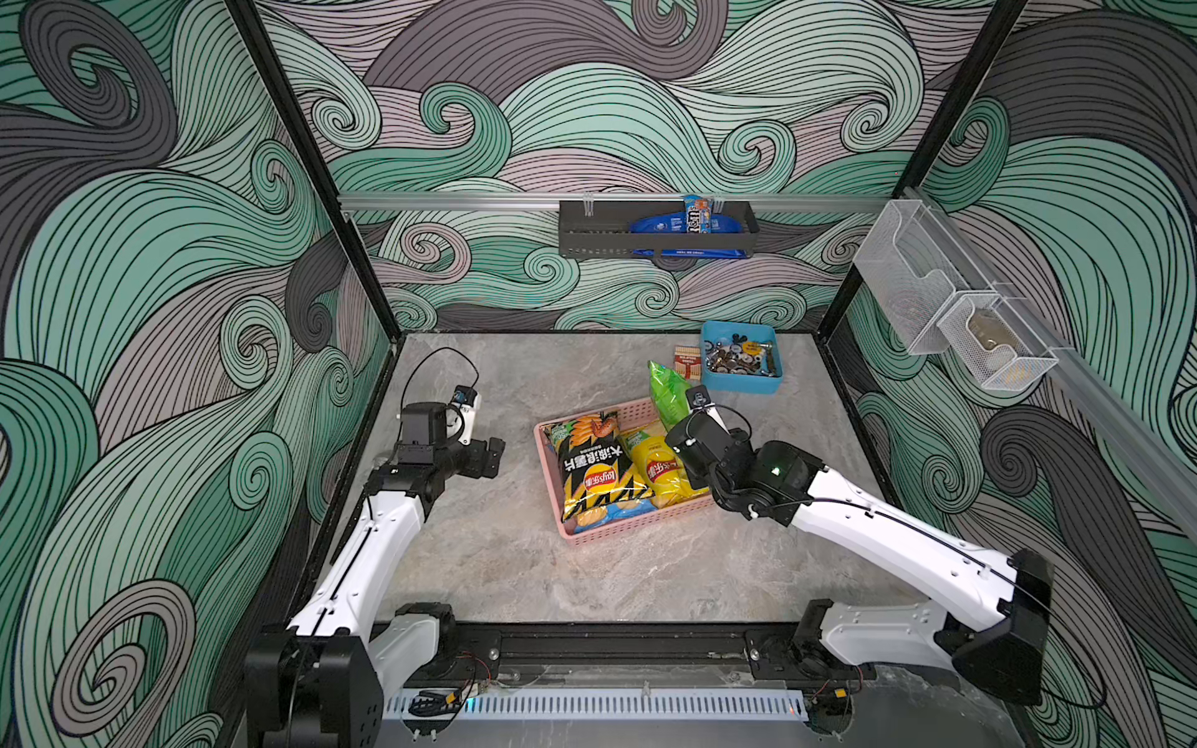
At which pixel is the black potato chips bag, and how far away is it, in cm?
(598, 470), 82.7 cm
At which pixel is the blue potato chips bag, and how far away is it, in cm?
(619, 512), 86.5 cm
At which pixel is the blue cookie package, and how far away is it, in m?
(666, 223), 0.947 m
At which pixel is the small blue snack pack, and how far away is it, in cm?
(697, 210), 92.5 cm
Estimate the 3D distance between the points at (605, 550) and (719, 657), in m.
0.253
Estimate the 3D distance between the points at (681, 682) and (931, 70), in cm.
112.5
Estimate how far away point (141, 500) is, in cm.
56.7
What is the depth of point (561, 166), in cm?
94.0
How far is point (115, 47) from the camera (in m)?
0.541
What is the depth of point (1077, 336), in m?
0.631
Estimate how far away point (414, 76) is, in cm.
81.0
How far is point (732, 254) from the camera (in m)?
0.912
